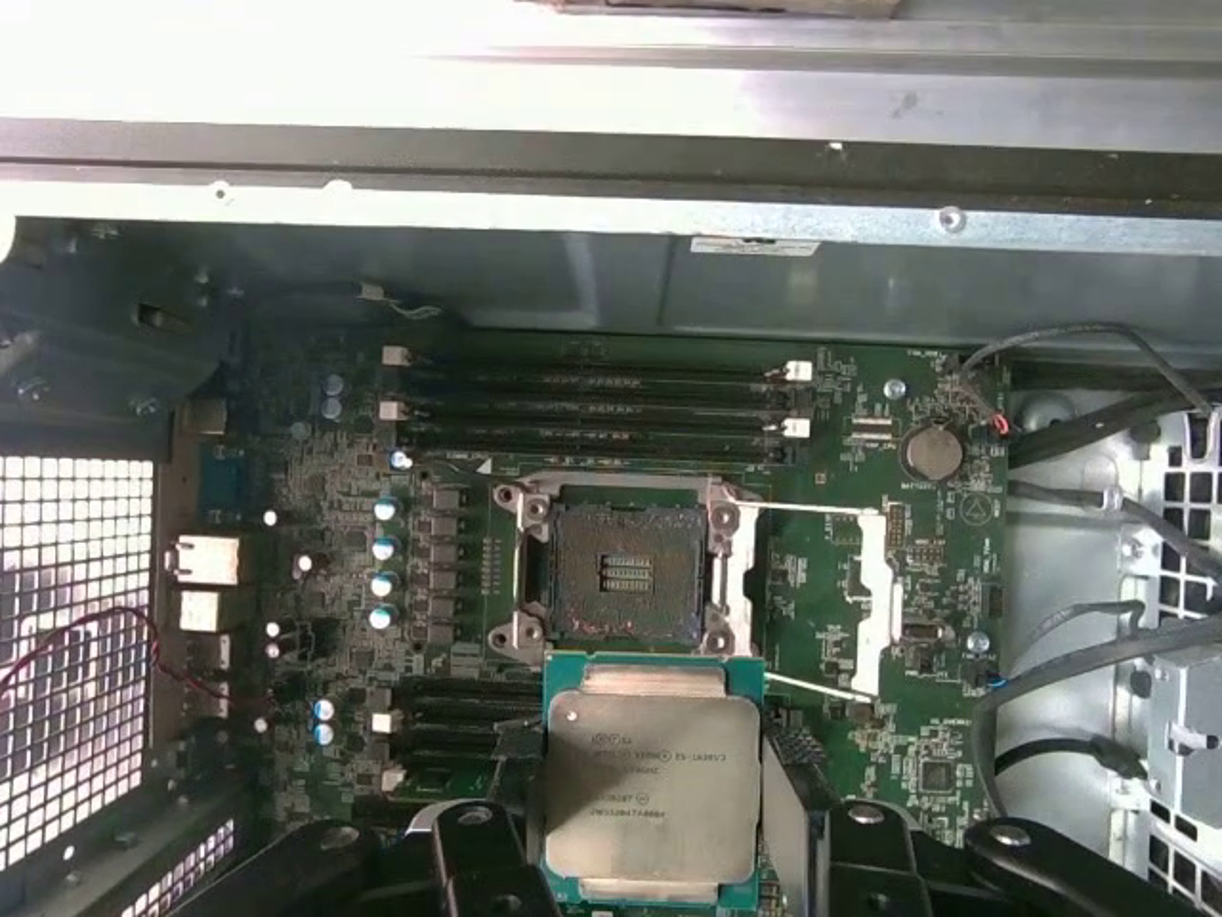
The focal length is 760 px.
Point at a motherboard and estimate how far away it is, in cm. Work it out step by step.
Pixel: (478, 507)
Edges: (260, 575), (1001, 588)
Span in the image = sqrt((1001 - 260)**2 + (588 - 575)**2) = 741 px
Physical span ~ 28.4 cm
Distance = focal length * physical span / span in the image = 760 * 28.4 / 741 = 29.1 cm
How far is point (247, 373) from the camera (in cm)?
29.7
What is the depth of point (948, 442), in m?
0.28
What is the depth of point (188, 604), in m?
0.27
